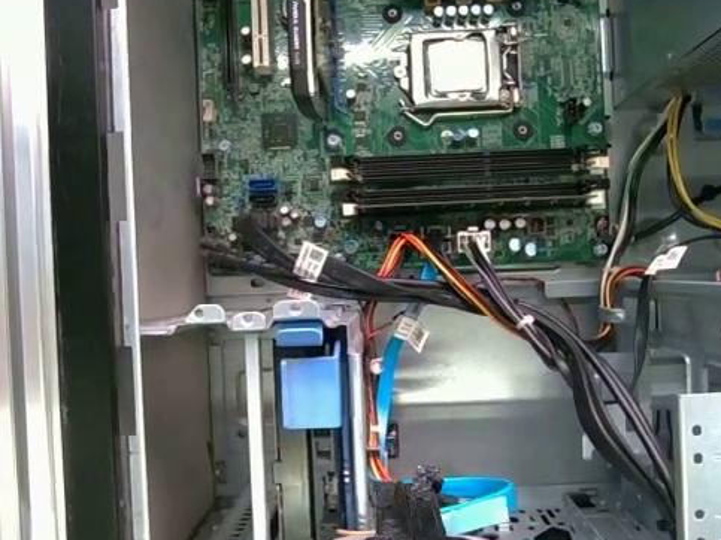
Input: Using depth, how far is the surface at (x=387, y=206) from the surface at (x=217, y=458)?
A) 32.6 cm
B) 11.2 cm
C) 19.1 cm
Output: C
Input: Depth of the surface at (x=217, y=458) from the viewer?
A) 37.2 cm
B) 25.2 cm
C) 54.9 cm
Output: A
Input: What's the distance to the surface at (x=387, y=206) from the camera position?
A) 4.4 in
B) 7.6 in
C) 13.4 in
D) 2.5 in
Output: C
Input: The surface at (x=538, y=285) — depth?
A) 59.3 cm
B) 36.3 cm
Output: B
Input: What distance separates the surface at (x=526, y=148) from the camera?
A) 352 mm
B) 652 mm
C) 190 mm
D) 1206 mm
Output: A
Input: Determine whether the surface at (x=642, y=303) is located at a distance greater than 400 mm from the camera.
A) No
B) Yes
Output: A
